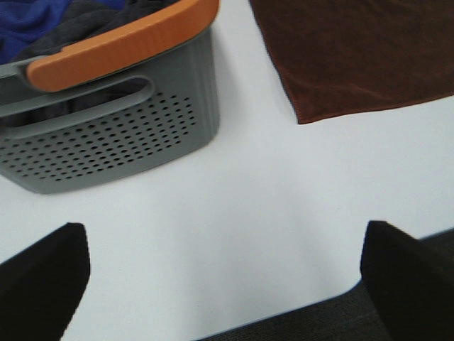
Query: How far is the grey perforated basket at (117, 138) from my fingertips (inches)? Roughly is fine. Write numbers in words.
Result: Nine inches.
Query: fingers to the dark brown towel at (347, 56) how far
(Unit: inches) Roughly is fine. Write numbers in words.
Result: Sixteen inches.
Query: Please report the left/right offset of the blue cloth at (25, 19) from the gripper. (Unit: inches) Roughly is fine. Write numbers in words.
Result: Left: eight inches.
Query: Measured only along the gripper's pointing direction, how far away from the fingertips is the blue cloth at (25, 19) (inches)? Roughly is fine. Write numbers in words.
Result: Twelve inches.
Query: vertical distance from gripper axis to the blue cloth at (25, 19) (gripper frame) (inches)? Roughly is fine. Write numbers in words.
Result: Up: three inches.
